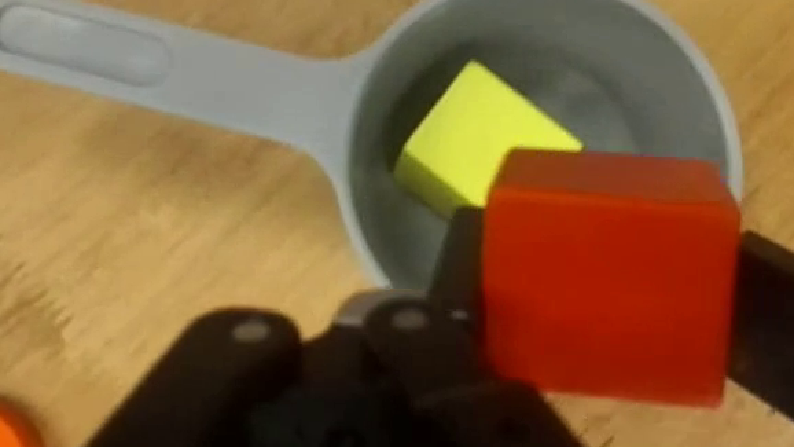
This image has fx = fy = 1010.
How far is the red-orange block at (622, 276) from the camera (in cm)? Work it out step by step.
True span ≈ 3.4 cm
Opposite edges: (480, 264), (735, 287)
Span in the image = sqrt((735 - 480)^2 + (287 - 264)^2) = 256 px
Distance from the camera = focal length * true span / span in the image = 1010 * 3.4 / 256 = 13.4 cm
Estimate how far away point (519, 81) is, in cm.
27.6
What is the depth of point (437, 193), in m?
0.252
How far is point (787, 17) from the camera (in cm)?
28.2
